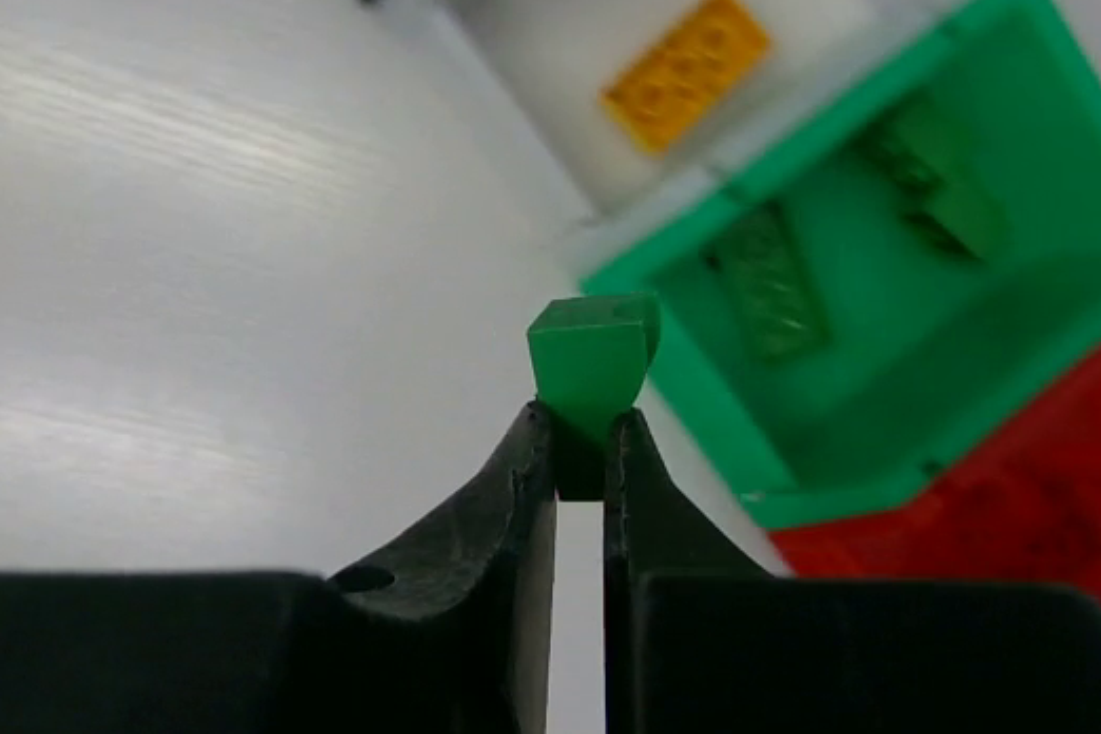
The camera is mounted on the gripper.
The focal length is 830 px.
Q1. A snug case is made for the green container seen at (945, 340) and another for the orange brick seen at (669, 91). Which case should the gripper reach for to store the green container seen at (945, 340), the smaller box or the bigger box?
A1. the bigger box

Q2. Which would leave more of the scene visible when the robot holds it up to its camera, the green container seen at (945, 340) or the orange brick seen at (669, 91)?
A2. the orange brick

